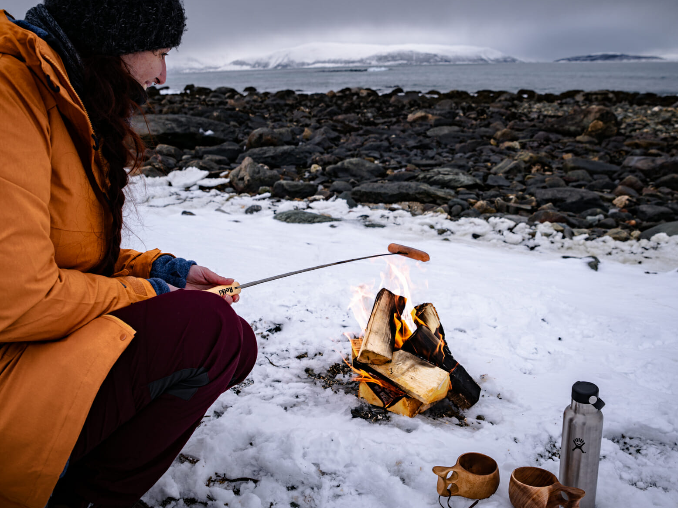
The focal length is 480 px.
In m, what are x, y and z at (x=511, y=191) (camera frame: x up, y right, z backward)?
(1.21, 3.31, -9.11)

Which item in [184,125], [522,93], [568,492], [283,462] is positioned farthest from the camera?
[522,93]

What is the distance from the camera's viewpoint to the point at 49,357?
55.8 inches

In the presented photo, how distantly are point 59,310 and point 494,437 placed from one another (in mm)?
2048

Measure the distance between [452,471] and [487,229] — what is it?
16.4ft

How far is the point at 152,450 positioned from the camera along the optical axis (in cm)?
172

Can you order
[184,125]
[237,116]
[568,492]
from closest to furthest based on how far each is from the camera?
1. [568,492]
2. [184,125]
3. [237,116]

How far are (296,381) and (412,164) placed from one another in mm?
9261

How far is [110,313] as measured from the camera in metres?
1.64

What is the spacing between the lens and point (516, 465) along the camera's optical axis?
223 centimetres

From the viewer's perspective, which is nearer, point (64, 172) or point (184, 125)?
point (64, 172)

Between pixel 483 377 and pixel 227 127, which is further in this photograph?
pixel 227 127

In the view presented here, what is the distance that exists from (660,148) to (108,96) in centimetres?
1528

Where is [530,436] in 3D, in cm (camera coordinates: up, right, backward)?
(-94, 98, -242)

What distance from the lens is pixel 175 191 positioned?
833 cm

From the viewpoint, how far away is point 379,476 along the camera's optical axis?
7.04ft

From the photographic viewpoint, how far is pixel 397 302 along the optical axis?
118 inches

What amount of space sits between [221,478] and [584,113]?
17310 millimetres

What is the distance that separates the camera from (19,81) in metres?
1.36

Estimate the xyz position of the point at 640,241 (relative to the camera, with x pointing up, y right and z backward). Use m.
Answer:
(0.16, 3.95, -6.17)

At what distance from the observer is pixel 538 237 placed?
6.21 m

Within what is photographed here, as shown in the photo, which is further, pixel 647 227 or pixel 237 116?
pixel 237 116

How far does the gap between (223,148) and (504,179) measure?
6744mm
